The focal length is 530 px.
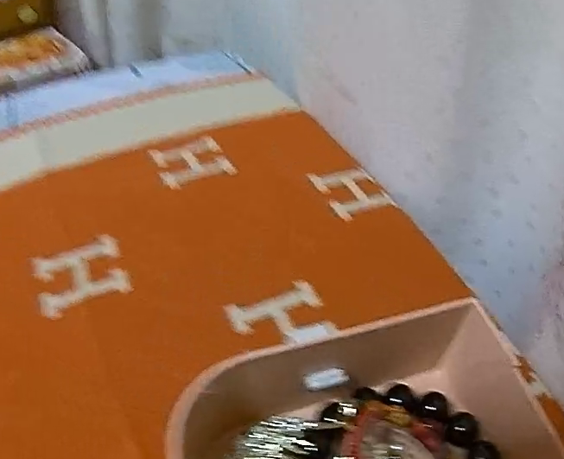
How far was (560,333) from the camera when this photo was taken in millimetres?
227

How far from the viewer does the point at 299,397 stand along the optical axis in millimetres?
200

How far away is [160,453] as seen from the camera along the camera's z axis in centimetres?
19.3

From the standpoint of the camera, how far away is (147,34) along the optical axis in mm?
672

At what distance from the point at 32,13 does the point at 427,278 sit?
92.3cm

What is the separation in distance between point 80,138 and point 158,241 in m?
0.135

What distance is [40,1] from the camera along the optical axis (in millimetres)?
873

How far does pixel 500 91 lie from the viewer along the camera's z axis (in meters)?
0.259

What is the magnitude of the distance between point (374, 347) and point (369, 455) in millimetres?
44

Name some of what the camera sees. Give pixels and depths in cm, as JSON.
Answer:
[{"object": "pink tray", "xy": [423, 329], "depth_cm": 20.4}]

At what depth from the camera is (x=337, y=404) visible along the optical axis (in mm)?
201

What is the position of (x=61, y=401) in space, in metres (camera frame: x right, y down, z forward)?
(-0.096, 0.071, 0.207)

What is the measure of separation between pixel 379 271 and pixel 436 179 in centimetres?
7.5

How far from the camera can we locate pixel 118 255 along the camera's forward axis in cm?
27.7

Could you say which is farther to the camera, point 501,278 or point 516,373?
point 501,278

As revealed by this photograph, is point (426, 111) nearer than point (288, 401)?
No

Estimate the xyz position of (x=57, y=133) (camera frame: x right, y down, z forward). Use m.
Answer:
(-0.166, -0.078, 0.372)

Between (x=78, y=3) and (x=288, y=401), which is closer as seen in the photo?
(x=288, y=401)
